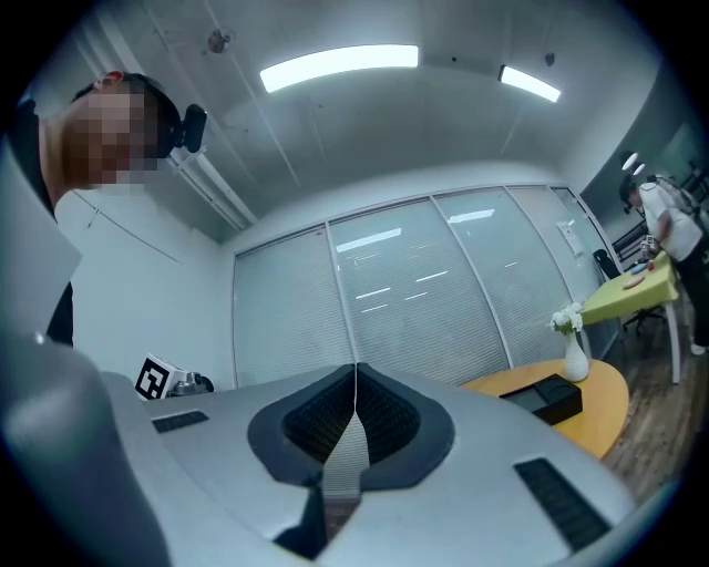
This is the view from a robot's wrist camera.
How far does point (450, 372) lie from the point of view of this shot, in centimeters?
100.1 centimeters
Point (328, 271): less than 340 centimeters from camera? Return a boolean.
true
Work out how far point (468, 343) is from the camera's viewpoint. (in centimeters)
104.7 centimeters
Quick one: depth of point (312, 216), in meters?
1.631 meters
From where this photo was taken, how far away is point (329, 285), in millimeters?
1352 millimeters
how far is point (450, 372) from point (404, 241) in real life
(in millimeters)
1092 millimeters
